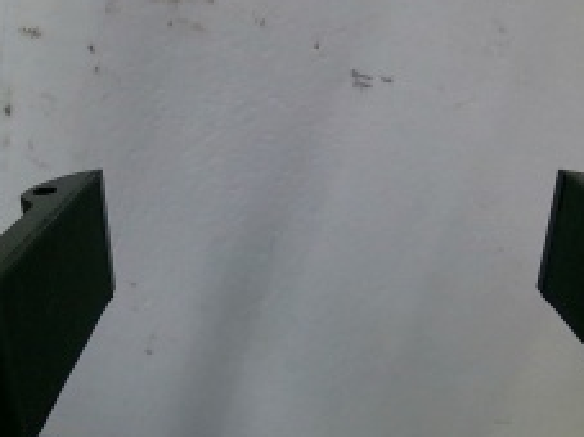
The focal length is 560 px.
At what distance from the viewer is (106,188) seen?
21.8 cm

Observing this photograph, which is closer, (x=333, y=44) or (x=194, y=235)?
(x=333, y=44)

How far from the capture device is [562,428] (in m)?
0.256

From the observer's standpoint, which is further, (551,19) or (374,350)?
(374,350)

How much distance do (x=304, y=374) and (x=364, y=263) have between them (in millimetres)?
56

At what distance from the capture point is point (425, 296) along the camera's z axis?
23.7 cm

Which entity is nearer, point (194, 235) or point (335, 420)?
point (194, 235)

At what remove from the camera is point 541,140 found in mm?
218

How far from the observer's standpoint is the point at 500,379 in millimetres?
248

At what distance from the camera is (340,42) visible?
0.678 feet

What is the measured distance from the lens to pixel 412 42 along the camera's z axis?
0.680 feet

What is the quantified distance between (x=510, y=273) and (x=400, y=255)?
0.047 metres

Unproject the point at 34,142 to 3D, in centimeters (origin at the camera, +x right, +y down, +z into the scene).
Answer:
(-10.1, -3.0, 21.6)

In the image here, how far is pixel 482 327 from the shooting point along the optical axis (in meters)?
0.241

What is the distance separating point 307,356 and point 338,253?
49 mm

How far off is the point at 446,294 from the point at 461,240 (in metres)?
0.024

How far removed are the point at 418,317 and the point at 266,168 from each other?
0.090 metres

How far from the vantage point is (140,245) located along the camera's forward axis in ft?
0.751

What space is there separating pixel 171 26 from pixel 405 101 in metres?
0.093

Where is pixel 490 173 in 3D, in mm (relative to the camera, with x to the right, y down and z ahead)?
(78, -18, 222)

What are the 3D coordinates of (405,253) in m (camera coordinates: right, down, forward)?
(0.046, 0.014, 0.231)
